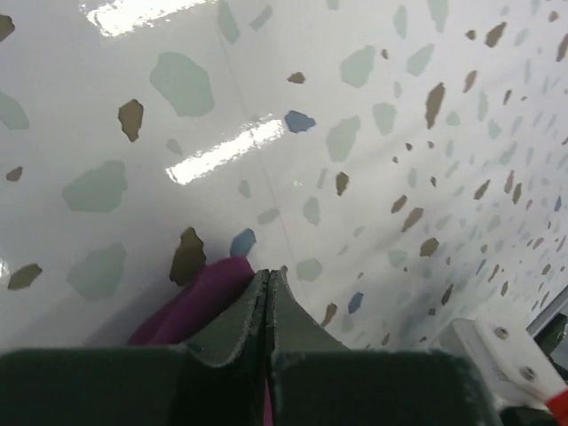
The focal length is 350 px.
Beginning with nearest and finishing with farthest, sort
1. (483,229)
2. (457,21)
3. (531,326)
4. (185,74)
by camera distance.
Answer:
(185,74)
(457,21)
(483,229)
(531,326)

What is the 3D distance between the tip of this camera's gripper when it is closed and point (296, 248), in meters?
0.032

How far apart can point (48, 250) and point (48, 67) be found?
0.058 meters

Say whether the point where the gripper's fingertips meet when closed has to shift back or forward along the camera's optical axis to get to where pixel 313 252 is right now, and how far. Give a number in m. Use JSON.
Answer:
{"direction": "forward", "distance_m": 0.036}

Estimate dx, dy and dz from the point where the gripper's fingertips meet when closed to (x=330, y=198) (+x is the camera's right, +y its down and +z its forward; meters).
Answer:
(0.029, -0.033, 0.029)

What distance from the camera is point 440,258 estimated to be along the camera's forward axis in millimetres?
261

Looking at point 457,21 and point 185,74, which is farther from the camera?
point 457,21

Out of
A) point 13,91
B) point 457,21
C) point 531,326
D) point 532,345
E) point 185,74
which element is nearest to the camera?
point 13,91

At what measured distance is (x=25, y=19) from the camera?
0.301ft

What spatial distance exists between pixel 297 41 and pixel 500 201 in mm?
229

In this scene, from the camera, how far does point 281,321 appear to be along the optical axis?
8.9 centimetres

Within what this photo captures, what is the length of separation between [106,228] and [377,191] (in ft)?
0.448

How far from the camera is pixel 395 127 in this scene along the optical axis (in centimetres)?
18.4

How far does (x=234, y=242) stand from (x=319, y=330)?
8.0 cm

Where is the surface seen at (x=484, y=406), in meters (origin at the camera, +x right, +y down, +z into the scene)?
(0.018, 0.017, 0.031)

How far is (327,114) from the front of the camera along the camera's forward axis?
0.514ft

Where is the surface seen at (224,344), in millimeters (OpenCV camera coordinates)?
(-14, 28, 74)

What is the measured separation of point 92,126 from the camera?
10.9 cm

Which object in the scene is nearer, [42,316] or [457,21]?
[42,316]

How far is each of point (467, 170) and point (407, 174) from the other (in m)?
0.062

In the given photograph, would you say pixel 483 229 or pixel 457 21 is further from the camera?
pixel 483 229

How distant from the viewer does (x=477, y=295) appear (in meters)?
0.327

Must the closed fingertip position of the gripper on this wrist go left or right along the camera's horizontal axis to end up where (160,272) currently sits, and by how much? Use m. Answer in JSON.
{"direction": "left", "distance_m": 0.045}

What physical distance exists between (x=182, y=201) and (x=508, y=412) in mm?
148

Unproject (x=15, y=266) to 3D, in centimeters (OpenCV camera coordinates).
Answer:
(-9.0, 1.7, 11.2)

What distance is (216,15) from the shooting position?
11.7cm

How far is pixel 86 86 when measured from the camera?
105mm
